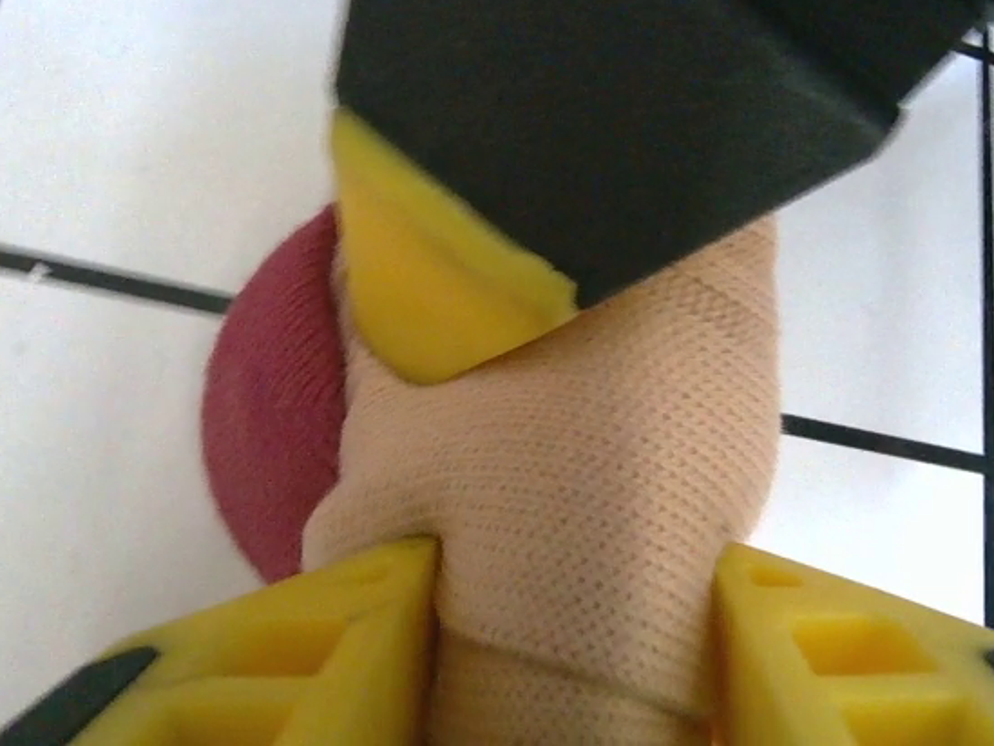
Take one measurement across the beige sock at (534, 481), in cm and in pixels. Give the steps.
Real span ~ 5.5 cm
Opposite edges: (339, 481), (768, 481)
Span in pixels = 768 - 339 = 429 px
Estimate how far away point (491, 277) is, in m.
0.078
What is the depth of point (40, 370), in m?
0.107
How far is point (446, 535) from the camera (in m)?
0.081
